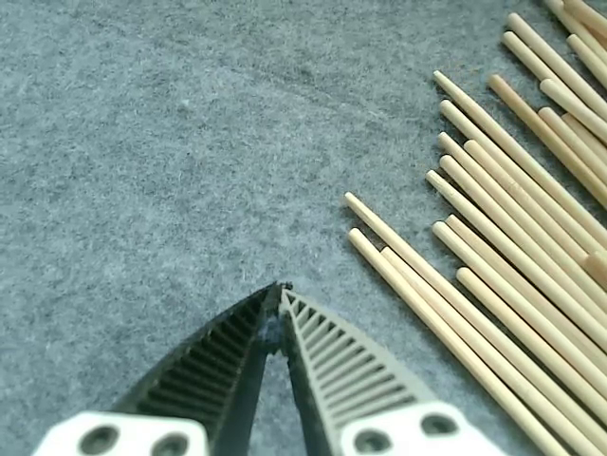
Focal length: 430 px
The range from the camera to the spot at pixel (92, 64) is 0.22m.
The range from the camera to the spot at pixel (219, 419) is 0.08m.
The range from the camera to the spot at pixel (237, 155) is 0.19m.
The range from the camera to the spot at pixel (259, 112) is 0.20m.
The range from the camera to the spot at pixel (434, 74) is 0.20m.
